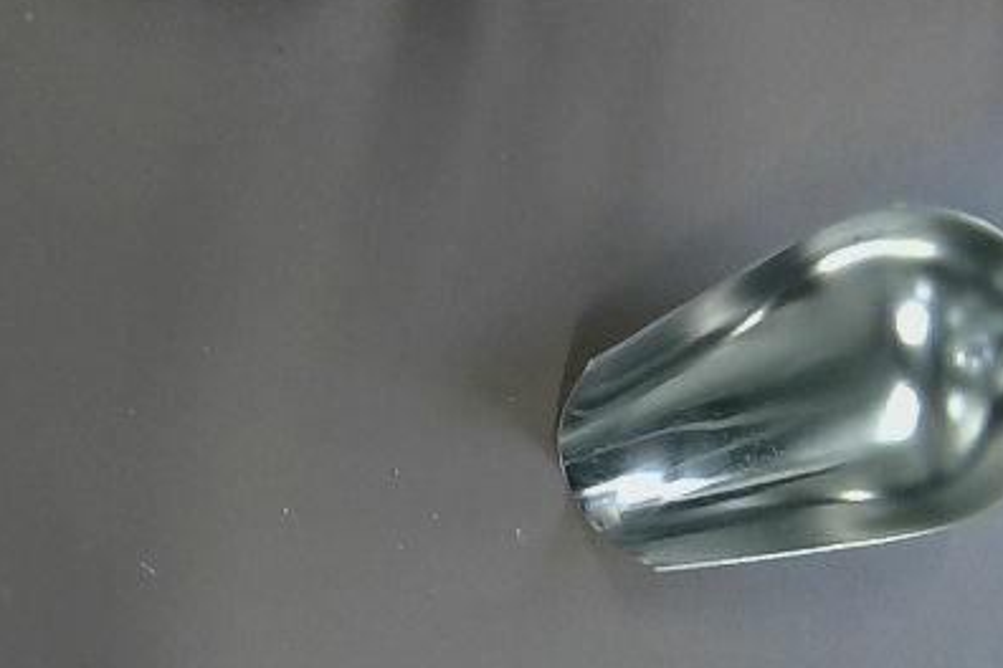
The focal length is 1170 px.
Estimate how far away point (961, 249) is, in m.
0.348
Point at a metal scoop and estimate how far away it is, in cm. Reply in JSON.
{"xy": [862, 390], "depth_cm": 35.5}
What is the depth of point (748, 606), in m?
0.385
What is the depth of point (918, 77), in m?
0.387
